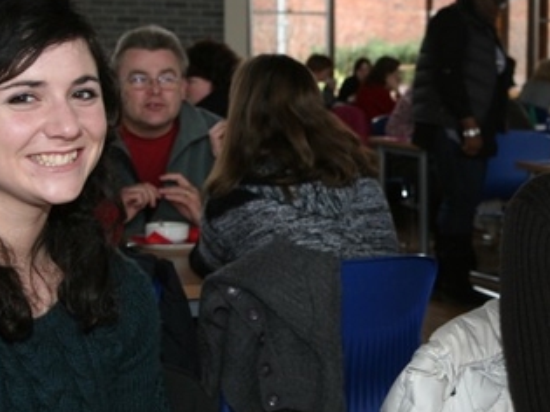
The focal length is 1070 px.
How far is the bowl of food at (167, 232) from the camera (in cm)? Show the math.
Edges: (144, 232), (189, 233)
Actual span ≈ 13.8 cm
Span in the image = √((189 - 144)² + (233 - 232)²) = 45 px
Depth = focal length × actual span / span in the image = 1070 × 13.8 / 45 = 328.1 cm
